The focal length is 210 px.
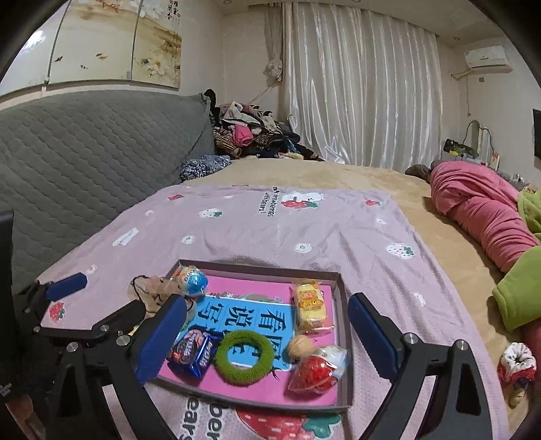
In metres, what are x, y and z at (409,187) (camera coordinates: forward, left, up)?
(0.931, -0.780, 0.275)

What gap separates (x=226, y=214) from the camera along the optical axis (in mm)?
590

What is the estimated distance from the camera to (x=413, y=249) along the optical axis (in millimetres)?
420

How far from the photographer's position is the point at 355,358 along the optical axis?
0.224m

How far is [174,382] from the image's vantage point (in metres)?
0.175

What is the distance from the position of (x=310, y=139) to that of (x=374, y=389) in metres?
2.357

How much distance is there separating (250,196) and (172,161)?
25.15 inches

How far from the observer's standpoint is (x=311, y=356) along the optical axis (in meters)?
0.194

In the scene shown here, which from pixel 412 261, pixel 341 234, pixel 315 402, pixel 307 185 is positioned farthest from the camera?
pixel 307 185

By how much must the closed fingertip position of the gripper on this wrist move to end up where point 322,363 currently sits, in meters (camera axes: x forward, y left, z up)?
(0.053, -0.055, -0.095)

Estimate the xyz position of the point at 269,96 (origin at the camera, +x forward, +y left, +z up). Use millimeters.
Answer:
(2095, -9, 1693)

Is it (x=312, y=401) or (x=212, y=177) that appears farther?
(x=212, y=177)

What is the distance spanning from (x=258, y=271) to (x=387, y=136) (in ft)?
8.396

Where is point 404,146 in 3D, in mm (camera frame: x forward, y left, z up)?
(2041, -1725, 1143)

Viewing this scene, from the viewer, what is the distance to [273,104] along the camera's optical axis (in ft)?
7.018

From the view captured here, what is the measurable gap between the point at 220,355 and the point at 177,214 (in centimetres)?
48.9

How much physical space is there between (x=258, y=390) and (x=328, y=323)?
0.136m

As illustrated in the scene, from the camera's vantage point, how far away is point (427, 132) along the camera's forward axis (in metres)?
1.882

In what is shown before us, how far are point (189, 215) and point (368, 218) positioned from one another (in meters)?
0.528

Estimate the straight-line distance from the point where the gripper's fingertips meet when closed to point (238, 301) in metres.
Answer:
0.213

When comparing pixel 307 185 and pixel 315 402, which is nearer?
pixel 315 402

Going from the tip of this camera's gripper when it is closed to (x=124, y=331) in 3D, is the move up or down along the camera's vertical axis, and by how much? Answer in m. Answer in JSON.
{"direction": "down", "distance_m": 0.030}

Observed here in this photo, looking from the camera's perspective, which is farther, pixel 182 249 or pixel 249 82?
pixel 249 82

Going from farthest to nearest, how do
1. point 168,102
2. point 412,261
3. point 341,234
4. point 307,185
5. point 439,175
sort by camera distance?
point 168,102
point 307,185
point 439,175
point 341,234
point 412,261

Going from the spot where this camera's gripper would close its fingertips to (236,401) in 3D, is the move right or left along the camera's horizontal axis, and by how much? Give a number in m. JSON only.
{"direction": "left", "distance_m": 0.035}

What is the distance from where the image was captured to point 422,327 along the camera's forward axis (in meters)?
0.239

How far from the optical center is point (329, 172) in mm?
1101
